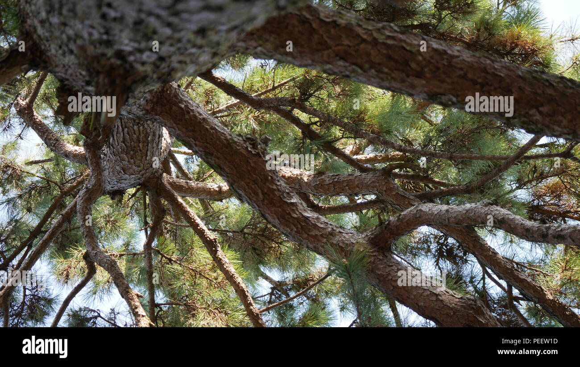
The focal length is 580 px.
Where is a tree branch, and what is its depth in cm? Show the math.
Position in the image: (213, 252)
Opposite edges: (163, 182), (264, 325)
Size in the image = √((264 − 163)² + (325 − 182)²) = 175 px
Actual size ≈ 85.0 cm
Depth = focal length × actual size ÷ size in the image = 580 × 85.0 ÷ 175 = 281.7 cm
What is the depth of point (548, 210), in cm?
318.1
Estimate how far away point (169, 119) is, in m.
2.36
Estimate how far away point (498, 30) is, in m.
2.98
